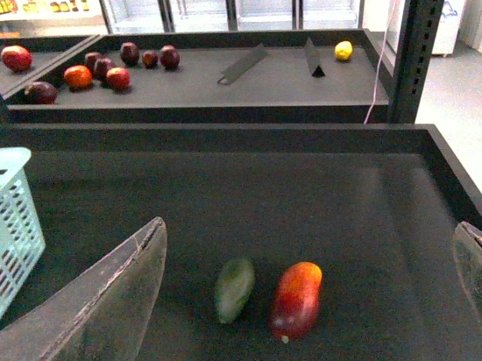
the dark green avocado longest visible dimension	9.6 cm
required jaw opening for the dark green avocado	5.0 cm
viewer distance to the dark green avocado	49.2 cm
